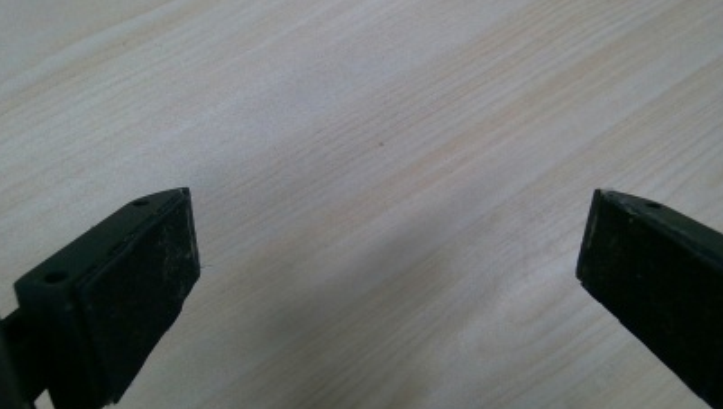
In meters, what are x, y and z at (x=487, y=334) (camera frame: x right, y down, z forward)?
(0.043, 0.044, 0.134)

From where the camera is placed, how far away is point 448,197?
140 millimetres

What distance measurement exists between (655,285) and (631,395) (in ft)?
0.32

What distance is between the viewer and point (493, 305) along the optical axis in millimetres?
135

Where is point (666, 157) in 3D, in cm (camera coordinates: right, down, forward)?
(12.0, -1.9, 15.3)

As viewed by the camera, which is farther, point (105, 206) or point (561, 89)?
point (561, 89)

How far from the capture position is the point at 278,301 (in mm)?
127

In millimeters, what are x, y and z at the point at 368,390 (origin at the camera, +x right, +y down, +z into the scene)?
(2, 60, 126)

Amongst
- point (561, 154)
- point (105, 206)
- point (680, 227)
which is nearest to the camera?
point (680, 227)

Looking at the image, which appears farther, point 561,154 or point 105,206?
point 561,154

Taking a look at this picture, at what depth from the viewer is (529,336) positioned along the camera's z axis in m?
0.14

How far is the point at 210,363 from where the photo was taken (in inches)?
4.80

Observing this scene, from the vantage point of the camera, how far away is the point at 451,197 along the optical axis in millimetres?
140

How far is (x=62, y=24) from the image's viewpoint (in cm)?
13.4

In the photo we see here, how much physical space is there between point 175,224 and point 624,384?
0.504 feet

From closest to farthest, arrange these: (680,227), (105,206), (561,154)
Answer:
(680,227)
(105,206)
(561,154)

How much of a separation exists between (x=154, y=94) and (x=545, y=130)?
0.14 m

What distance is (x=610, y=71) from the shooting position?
0.16 metres

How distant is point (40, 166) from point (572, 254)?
18.4cm

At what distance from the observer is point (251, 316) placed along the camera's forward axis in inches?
4.95

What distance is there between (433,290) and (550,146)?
0.234ft

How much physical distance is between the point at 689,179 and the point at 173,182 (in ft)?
0.63

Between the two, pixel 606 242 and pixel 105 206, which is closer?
pixel 606 242
